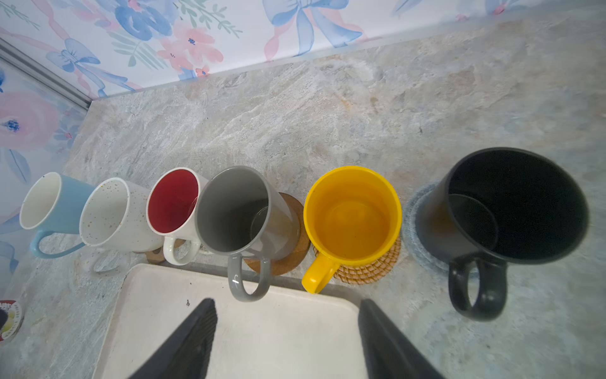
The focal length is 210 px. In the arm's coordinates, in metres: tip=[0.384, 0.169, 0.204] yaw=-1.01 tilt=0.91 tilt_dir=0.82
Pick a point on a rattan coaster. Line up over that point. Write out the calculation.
Rattan coaster: pixel (365, 274)
Going straight down, the gripper lands at: (330, 295)
Offset right in the image ≈ 0.042 m
Offset up in the image ≈ 0.021 m
Image right, in the arm's axes = (cos(yaw), sin(yaw)) = (cos(-1.01), sin(-1.01)) = (0.532, -0.847)
Image up, in the arm's axes = (-sin(yaw), cos(yaw)) = (0.847, 0.532)
Move = offset right * image right + offset up * image up = 0.042 * (0.532, -0.847) + 0.021 * (0.847, 0.532) = (0.040, -0.024) m
Goal = tip + move = (0.384, 0.169) + (0.040, -0.024) = (0.424, 0.145) m
Length of the move = sqrt(0.040^2 + (-0.024)^2) = 0.047 m
Lined up to begin with (within 0.02 m)? 0.047 >= 0.02, so no
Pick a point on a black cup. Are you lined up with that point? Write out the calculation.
Black cup: pixel (506, 211)
Going straight down, the gripper lands at: (330, 295)
Offset right in the image ≈ 0.177 m
Offset up in the image ≈ 0.072 m
Image right, in the arm's axes = (cos(yaw), sin(yaw)) = (cos(-1.01), sin(-1.01)) = (0.532, -0.847)
Image up, in the arm's axes = (-sin(yaw), cos(yaw)) = (0.847, 0.532)
Move = offset right * image right + offset up * image up = 0.177 * (0.532, -0.847) + 0.072 * (0.847, 0.532) = (0.155, -0.112) m
Goal = tip + move = (0.384, 0.169) + (0.155, -0.112) = (0.539, 0.057) m
Length of the move = sqrt(0.155^2 + (-0.112)^2) = 0.191 m
Lined up (within 0.02 m)? 0.191 >= 0.02, so no
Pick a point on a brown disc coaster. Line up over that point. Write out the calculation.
Brown disc coaster: pixel (289, 262)
Going straight down, the gripper lands at: (330, 295)
Offset right in the image ≈ -0.051 m
Offset up in the image ≈ 0.036 m
Image right, in the arm's axes = (cos(yaw), sin(yaw)) = (cos(-1.01), sin(-1.01)) = (0.532, -0.847)
Image up, in the arm's axes = (-sin(yaw), cos(yaw)) = (0.847, 0.532)
Move = offset right * image right + offset up * image up = -0.051 * (0.532, -0.847) + 0.036 * (0.847, 0.532) = (0.003, 0.062) m
Goal = tip + move = (0.384, 0.169) + (0.003, 0.062) = (0.387, 0.231) m
Length of the move = sqrt(0.003^2 + 0.062^2) = 0.062 m
Lined up to begin with (within 0.02 m)? 0.062 >= 0.02, so no
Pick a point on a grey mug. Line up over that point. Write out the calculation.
Grey mug: pixel (247, 223)
Going straight down, the gripper lands at: (330, 295)
Offset right in the image ≈ -0.105 m
Offset up in the image ≈ 0.085 m
Image right, in the arm's axes = (cos(yaw), sin(yaw)) = (cos(-1.01), sin(-1.01)) = (0.532, -0.847)
Image up, in the arm's axes = (-sin(yaw), cos(yaw)) = (0.847, 0.532)
Move = offset right * image right + offset up * image up = -0.105 * (0.532, -0.847) + 0.085 * (0.847, 0.532) = (0.016, 0.134) m
Goal = tip + move = (0.384, 0.169) + (0.016, 0.134) = (0.400, 0.303) m
Length of the move = sqrt(0.016^2 + 0.134^2) = 0.135 m
Lined up to begin with (within 0.02 m)? 0.135 >= 0.02, so no
